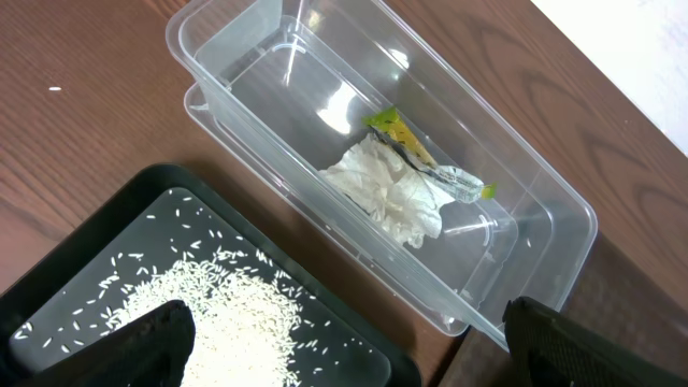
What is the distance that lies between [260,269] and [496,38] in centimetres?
37.8

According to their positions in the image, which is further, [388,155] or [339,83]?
[339,83]

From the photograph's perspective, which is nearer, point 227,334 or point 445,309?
point 227,334

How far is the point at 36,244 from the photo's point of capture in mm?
257

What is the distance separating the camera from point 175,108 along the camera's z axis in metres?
0.301

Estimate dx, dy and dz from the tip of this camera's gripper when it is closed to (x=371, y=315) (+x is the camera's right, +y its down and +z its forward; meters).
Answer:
(0.023, 0.075, 0.217)

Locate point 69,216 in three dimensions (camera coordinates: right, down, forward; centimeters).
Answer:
(-21.3, 1.7, 26.6)

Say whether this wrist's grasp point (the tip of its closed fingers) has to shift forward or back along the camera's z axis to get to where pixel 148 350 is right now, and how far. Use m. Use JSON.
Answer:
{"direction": "back", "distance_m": 0.020}

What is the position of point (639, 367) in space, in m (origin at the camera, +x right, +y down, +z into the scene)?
(0.050, 0.029, 0.059)

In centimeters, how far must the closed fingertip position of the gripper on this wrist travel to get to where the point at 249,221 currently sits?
21.2

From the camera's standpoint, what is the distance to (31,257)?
0.836 ft

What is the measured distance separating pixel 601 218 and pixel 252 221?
0.400 meters

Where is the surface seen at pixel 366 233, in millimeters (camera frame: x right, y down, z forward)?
(14, 29, 257)

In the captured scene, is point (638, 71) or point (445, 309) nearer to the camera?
point (445, 309)

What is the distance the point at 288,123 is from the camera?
325 millimetres

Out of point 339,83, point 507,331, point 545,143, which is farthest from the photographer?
point 545,143

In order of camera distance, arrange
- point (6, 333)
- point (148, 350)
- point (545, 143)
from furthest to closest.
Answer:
point (545, 143)
point (6, 333)
point (148, 350)

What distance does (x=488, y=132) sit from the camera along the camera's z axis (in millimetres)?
279

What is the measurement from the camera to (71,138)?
0.906ft

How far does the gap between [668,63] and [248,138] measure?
484mm

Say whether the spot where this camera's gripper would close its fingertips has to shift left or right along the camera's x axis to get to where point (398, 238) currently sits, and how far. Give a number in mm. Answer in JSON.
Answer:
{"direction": "right", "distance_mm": 45}

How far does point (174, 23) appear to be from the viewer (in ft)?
0.685

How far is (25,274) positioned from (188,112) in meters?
0.163

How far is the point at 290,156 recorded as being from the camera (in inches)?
8.29

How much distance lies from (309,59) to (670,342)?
510 millimetres

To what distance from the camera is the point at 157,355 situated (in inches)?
3.10

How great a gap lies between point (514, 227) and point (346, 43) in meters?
0.245
